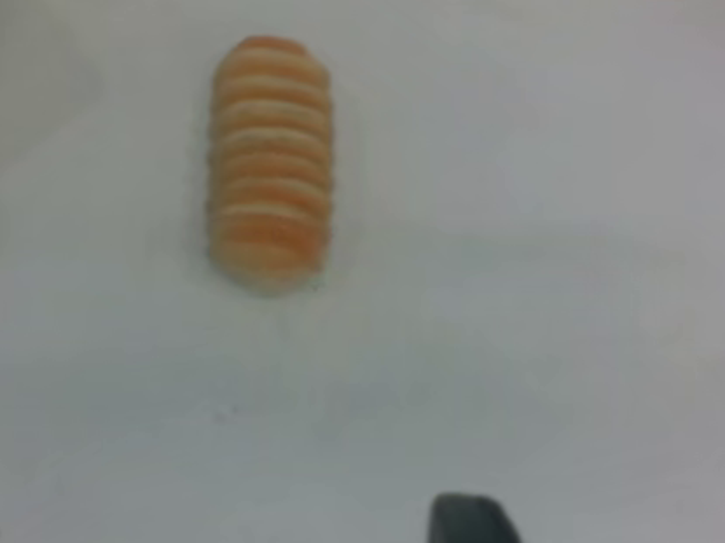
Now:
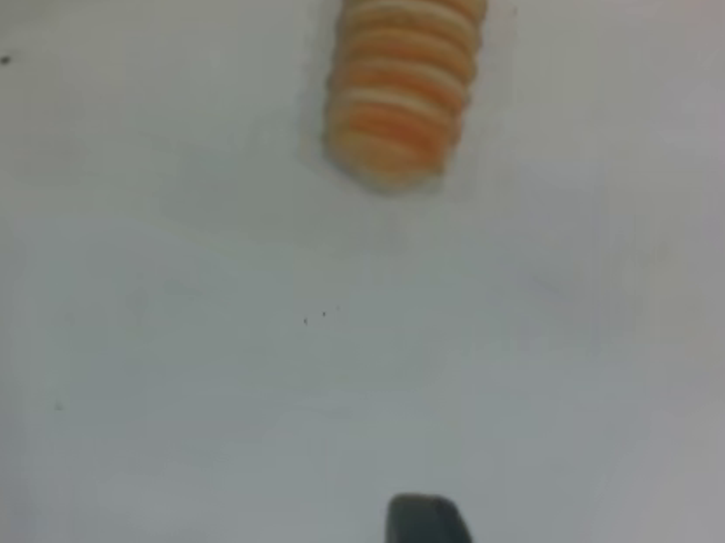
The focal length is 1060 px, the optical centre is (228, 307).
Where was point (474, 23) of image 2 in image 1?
[325, 142]
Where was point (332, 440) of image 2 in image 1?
[259, 519]
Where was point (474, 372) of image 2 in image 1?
[377, 438]
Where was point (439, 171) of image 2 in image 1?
[317, 268]
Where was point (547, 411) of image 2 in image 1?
[447, 462]
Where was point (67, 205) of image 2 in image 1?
out of view
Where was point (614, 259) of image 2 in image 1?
[481, 323]
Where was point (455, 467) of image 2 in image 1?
[374, 525]
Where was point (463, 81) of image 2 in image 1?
[325, 190]
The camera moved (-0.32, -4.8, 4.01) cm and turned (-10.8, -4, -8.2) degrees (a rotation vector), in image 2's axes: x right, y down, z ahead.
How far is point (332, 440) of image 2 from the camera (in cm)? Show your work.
In image 1: (259, 519)
Lens distortion: small
Corrected for the turn = (259, 519) rotated by (10.8, 4, 8.2) degrees = (316, 325)
Disparity in y = 325 - 440 = -115 px
Pixels from centre = 325 - 307 = 18 px
Depth = (focal length · move down - pixels from centre · move ahead) / disparity = (1060 · (-4.8) - 18 · 4.01) / (-115) = (-5088 - 72.18) / (-115) = -5160.18 / (-115) = 44.9 cm
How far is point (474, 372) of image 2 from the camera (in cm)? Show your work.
In image 1: (377, 438)
Lens distortion: small
Corrected for the turn = (377, 438) rotated by (10.8, 4, 8.2) degrees = (446, 264)
Disparity in y = 264 - 372 = -108 px
Pixels from centre = 264 - 307 = -43 px
Depth = (focal length · move down - pixels from centre · move ahead) / disparity = (1060 · (-4.8) - (-43) · 4.01) / (-108) = (-5088 - (-172.43)) / (-108) = -4915.57 / (-108) = 45.5 cm
